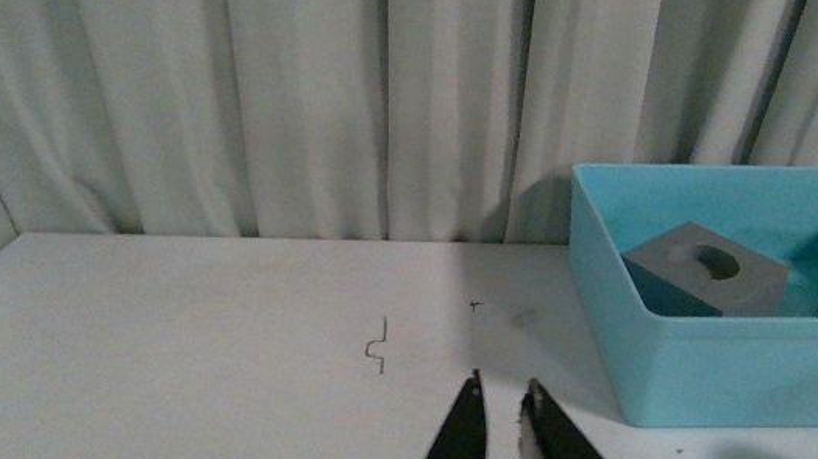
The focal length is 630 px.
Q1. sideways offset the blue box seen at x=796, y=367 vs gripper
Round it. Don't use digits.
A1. right: twenty-three centimetres

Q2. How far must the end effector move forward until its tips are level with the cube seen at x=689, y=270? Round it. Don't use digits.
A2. thirty-one centimetres

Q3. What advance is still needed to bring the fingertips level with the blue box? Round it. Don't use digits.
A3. twenty-three centimetres

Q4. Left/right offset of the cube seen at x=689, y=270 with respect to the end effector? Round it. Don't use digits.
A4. right: eighteen centimetres

